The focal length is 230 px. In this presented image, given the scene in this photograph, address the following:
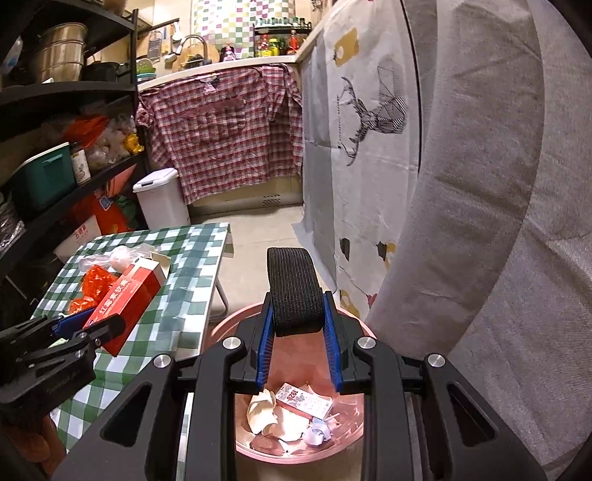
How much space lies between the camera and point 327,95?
1.617ft

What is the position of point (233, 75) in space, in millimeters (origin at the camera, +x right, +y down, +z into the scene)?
(-294, -780, 866)

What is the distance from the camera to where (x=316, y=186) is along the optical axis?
2.647 feet

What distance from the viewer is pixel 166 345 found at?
24.6cm

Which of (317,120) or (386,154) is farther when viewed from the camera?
(317,120)

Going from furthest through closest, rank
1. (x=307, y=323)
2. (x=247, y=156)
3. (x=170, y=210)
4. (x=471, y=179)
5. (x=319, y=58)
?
(x=247, y=156) → (x=170, y=210) → (x=319, y=58) → (x=471, y=179) → (x=307, y=323)

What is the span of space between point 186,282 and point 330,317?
32.2 cm

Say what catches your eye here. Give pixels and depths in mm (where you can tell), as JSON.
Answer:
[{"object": "grey cover", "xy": [488, 222], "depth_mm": 150}, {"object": "bin", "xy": [237, 317]}, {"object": "small carton", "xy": [304, 400], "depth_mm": 409}, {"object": "black elastic band", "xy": [292, 287]}]

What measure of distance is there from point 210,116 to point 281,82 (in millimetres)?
371

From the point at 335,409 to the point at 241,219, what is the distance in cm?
103.6

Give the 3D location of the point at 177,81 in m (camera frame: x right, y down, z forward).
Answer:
(-0.577, -0.775, 0.820)

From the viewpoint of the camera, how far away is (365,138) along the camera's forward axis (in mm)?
363

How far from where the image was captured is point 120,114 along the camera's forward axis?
0.808m

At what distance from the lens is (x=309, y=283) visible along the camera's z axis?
4.66 inches

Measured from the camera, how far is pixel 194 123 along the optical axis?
0.945m

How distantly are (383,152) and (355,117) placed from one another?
0.103 m

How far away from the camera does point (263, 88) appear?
2.995 feet

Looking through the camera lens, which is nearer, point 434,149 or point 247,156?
point 434,149
